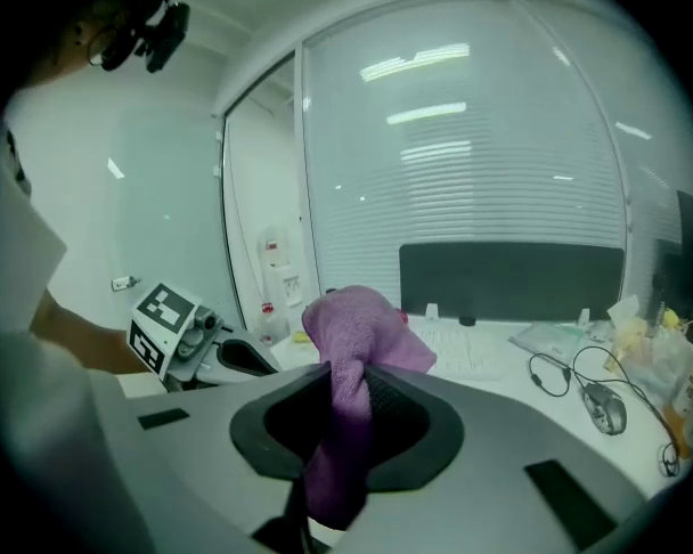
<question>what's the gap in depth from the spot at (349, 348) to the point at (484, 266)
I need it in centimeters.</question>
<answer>31.0 centimeters</answer>
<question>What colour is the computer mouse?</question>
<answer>The computer mouse is dark grey or black.</answer>
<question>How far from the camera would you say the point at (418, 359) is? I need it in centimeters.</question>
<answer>11.8 centimeters</answer>
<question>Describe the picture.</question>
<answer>A gripper holds a purple cloth over a white desk with a wired mouse and a dark panel on it, in front of a glass partition, while another gripper with black-and-white markers is visible at the left.</answer>
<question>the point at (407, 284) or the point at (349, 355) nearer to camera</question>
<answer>The point at (349, 355)</answer>
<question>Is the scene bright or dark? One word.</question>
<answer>Bright</answer>
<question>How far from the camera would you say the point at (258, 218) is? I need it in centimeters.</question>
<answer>143.1 centimeters</answer>
